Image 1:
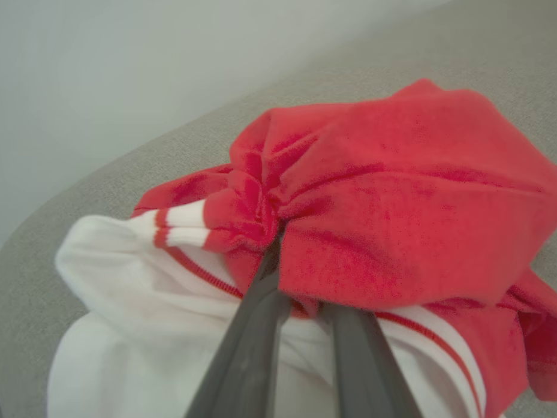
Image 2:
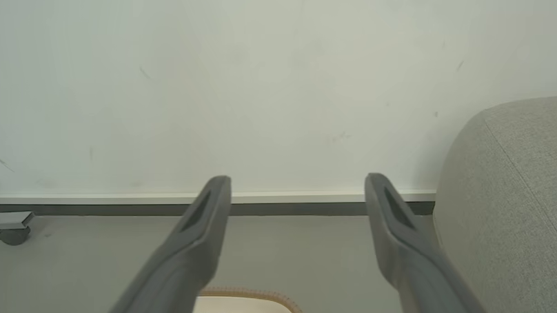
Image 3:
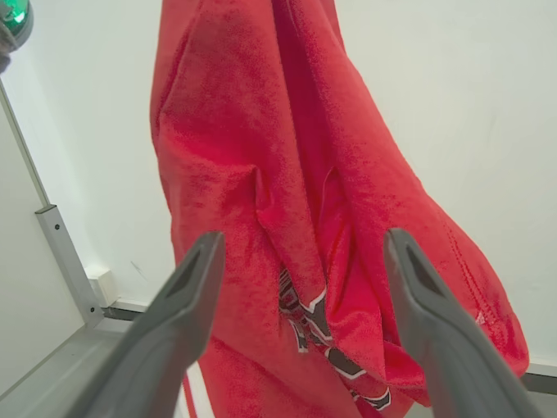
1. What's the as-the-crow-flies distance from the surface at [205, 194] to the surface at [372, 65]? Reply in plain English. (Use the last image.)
~51.6 centimeters
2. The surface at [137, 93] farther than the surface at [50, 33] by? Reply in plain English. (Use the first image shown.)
Depth difference is 9.1 centimeters.
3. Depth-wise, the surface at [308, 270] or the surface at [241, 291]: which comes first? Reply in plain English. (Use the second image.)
The surface at [241, 291] is closest.
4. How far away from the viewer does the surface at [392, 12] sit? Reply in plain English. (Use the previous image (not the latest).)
Close to 57.9 centimeters.
